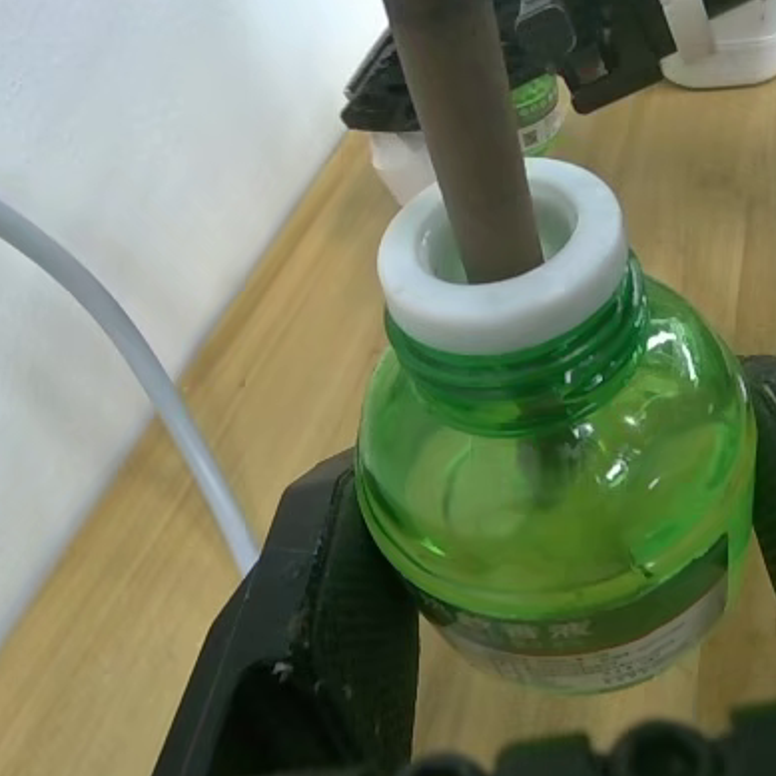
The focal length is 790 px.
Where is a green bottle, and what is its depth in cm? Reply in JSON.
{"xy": [555, 431], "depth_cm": 7.3}
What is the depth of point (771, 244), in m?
0.268
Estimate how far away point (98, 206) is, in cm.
21.8
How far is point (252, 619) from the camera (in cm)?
6.9
